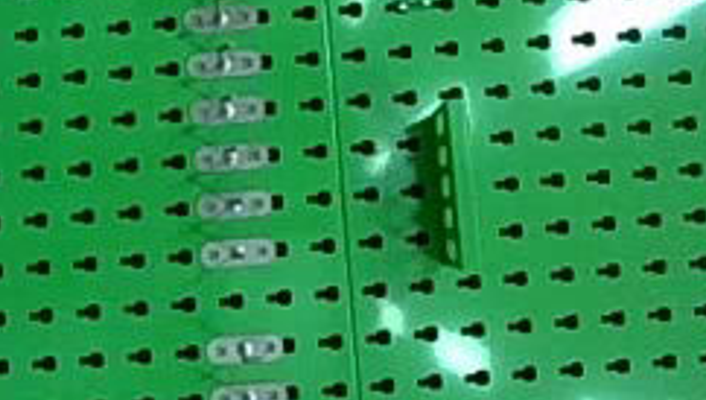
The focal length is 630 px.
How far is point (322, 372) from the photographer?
2.167ft

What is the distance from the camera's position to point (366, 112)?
68.1 cm

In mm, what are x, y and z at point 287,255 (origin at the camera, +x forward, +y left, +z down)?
(664, 71, 59)

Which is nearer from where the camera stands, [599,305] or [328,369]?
[328,369]

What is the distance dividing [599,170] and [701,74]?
15.6 cm

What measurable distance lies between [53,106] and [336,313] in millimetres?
373

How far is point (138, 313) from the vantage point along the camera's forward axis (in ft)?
2.118

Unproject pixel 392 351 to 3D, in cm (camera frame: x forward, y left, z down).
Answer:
(67.2, -3.9, 15.9)

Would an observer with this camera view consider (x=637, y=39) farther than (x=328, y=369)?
Yes

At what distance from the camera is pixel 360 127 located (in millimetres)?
679

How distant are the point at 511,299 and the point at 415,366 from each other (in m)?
0.124

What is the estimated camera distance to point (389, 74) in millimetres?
687

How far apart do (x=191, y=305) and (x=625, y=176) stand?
1.588 ft

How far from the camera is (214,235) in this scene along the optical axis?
65.3cm

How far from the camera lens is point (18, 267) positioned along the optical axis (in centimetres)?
62.0

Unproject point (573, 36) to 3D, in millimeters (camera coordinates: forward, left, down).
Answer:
(720, -235, -177)

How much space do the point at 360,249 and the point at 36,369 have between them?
36.2 cm

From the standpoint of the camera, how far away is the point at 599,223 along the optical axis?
2.370 ft

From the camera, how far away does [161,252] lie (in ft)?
2.109

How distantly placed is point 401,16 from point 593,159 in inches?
10.10

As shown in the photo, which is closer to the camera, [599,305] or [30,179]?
[30,179]
